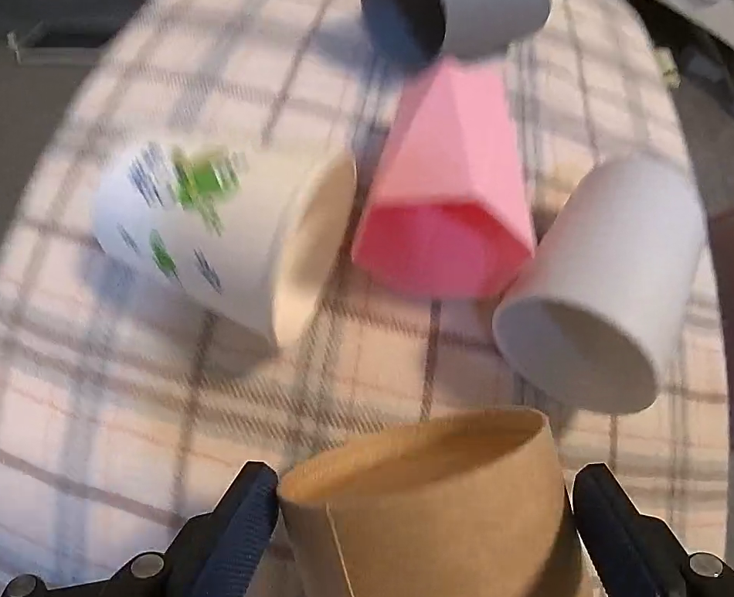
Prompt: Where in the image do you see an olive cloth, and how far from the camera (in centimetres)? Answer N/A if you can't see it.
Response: N/A

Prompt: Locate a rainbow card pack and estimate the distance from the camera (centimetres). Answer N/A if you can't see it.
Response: N/A

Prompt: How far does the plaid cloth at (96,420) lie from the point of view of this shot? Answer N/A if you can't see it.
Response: ~16.2 centimeters

